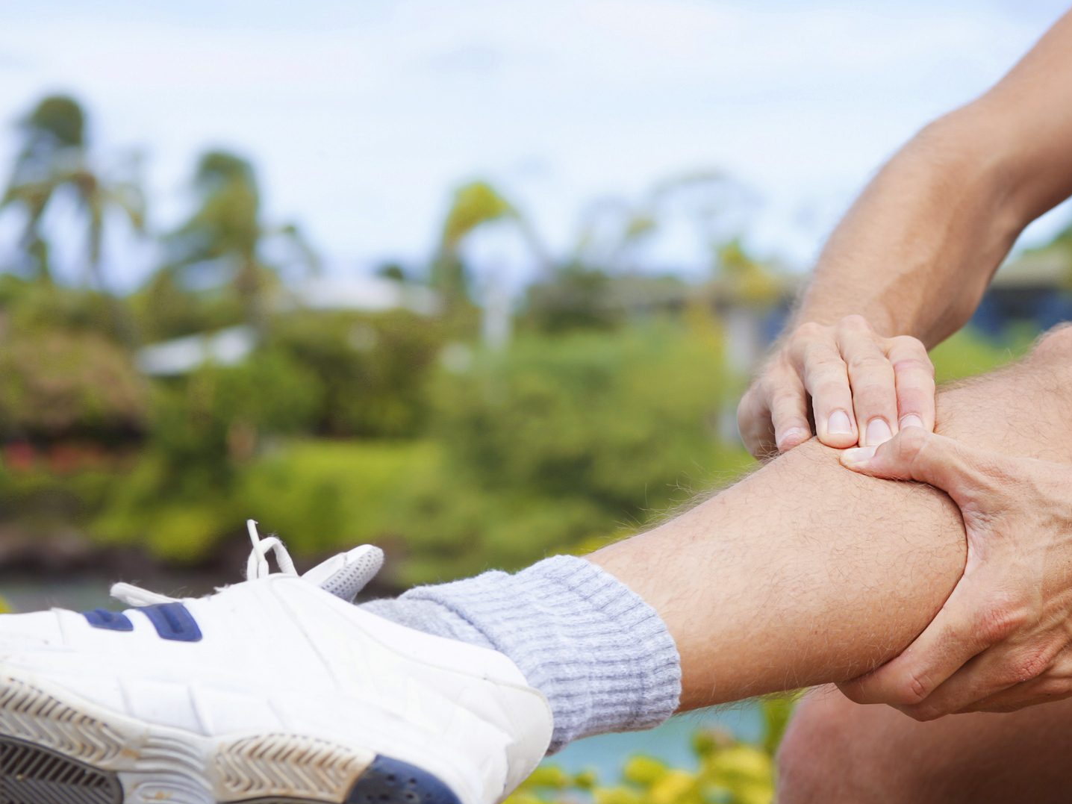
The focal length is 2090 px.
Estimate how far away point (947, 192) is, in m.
1.191
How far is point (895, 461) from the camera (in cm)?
89.7
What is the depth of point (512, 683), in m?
0.798
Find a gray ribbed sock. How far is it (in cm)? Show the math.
Pixel: (561, 641)
Edge pixels: (364, 603), (681, 688)
Apparent size = √((681 − 364)² + (688 − 603)²) = 328 px
Physical size ≈ 13.0 cm
Distance from the camera = focal length × physical size / apparent size = 2090 × 13.0 / 328 = 82.8 cm
